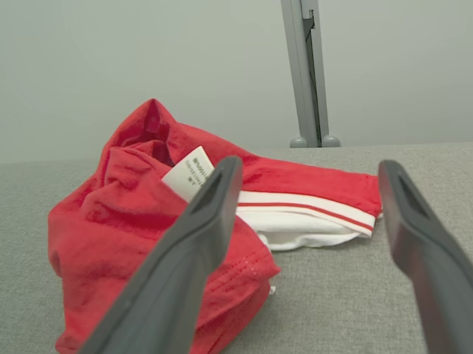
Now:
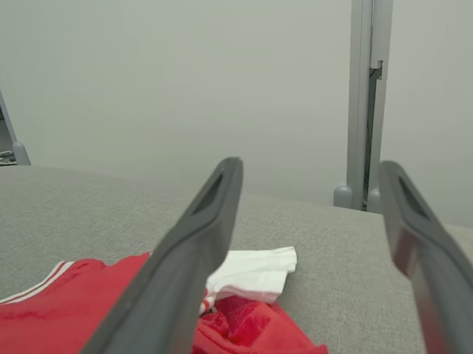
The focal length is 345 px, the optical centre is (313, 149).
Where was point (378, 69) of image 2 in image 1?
[310, 19]
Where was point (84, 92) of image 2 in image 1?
[20, 89]
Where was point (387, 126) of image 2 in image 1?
[328, 73]
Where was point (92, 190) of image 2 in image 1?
[47, 172]
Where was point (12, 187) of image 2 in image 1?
out of view
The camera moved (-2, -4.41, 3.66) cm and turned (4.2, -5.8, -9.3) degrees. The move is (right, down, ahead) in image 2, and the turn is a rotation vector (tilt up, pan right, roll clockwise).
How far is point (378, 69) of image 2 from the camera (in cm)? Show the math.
Same point in image 1: (310, 19)
Lens distortion: small
Corrected for the turn = (310, 19) rotated by (-4.2, 5.8, 9.3) degrees = (363, 50)
Disparity in y = 50 - 69 = -19 px
Pixels from centre = 50 - 149 = -99 px
Depth = (focal length * move down - pixels from centre * move ahead) / disparity = (345 * (-4.41) - (-99) * 3.66) / (-19) = (-1521.45 - (-362.34)) / (-19) = -1159.11 / (-19) = 61.0 cm
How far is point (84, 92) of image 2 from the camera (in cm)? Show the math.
Same point in image 1: (20, 89)
Lens distortion: too large to triangulate
Estimated depth ~ 82.5 cm
